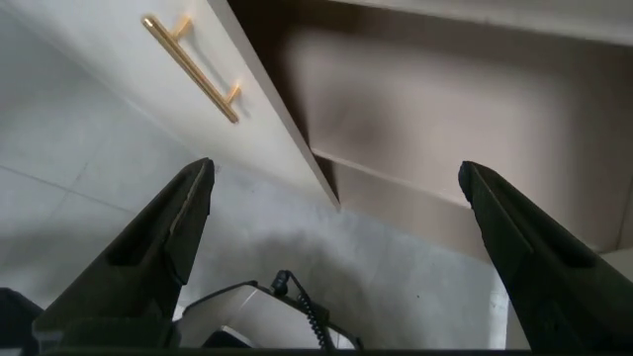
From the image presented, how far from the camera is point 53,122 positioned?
1.824 ft

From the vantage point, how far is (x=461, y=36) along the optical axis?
53.6cm

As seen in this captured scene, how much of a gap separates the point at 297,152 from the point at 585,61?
443 mm

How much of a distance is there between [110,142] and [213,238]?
0.410 m

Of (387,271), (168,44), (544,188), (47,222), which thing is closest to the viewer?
(168,44)

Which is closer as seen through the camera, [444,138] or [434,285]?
[444,138]

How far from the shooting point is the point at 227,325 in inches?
23.90

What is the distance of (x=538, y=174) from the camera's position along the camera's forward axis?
1.432ft

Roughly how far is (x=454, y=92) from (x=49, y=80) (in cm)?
65.3

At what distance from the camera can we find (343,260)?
86.0 centimetres

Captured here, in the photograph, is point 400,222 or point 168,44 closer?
point 168,44

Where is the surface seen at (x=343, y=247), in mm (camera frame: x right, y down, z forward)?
(76, 192, 872)

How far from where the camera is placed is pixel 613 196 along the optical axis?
0.405 metres

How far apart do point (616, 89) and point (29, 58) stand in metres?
0.861

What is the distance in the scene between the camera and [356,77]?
1.814 feet

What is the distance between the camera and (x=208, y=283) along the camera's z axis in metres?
0.926

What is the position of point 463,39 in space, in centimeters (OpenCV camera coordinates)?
(24.5, -22.8, 53.4)

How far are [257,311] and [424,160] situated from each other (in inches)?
15.94

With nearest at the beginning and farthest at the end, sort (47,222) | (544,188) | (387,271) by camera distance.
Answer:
(544,188), (47,222), (387,271)

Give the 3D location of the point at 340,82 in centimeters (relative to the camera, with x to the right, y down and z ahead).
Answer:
(4.3, -16.1, 55.6)

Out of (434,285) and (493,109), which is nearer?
(493,109)

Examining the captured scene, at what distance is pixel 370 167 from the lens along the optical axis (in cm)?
50.3

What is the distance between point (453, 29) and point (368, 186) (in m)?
0.377
